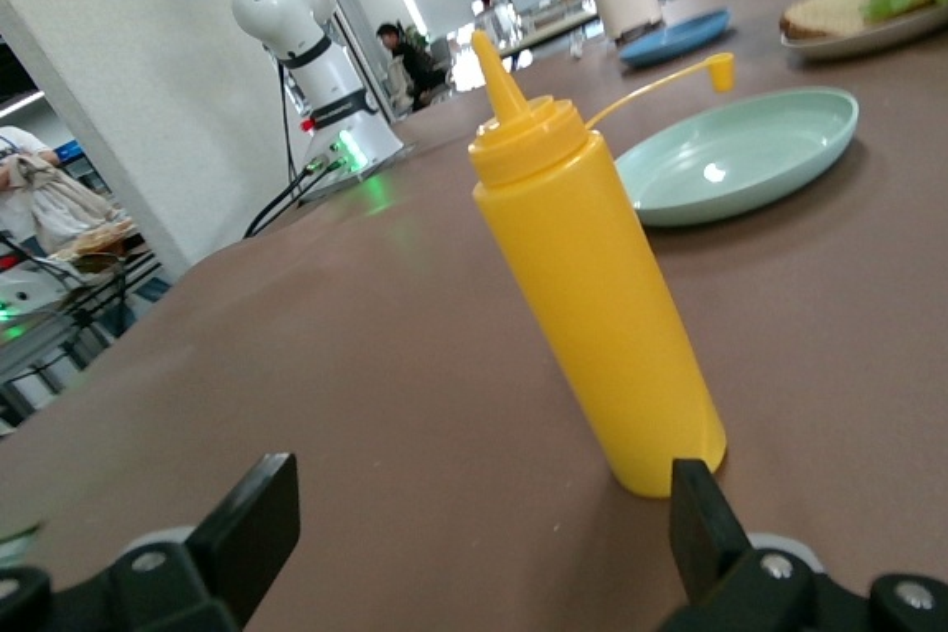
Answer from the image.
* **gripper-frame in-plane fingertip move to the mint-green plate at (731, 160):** right 170 millimeters, then up 81 millimeters
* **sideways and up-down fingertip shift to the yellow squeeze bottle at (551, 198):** right 17 millimeters, then up 68 millimeters
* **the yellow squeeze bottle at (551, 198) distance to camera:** 194 millimeters
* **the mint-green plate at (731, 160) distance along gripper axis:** 345 millimeters
